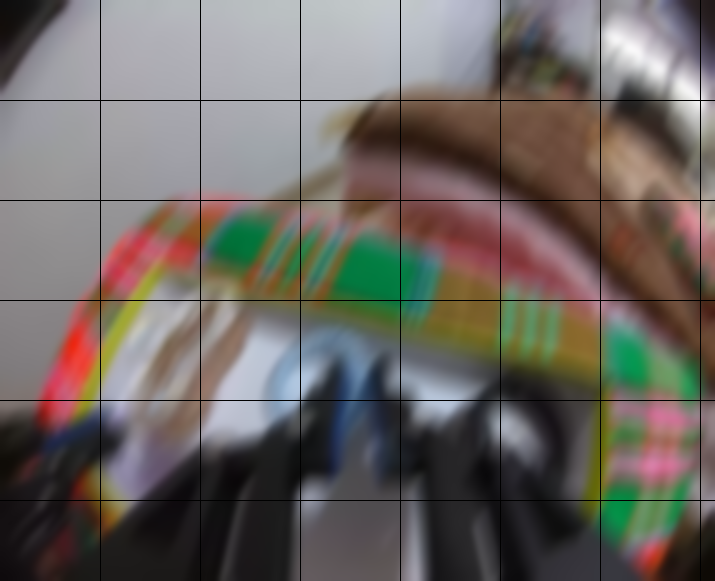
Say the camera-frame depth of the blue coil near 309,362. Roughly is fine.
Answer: 14 centimetres
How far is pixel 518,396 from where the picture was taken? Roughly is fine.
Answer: 10 centimetres
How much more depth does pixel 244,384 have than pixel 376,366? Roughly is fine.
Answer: 2 centimetres
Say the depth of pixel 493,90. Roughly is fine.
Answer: 135 centimetres
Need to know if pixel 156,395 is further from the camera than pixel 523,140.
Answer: No
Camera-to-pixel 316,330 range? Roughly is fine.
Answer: 14 centimetres
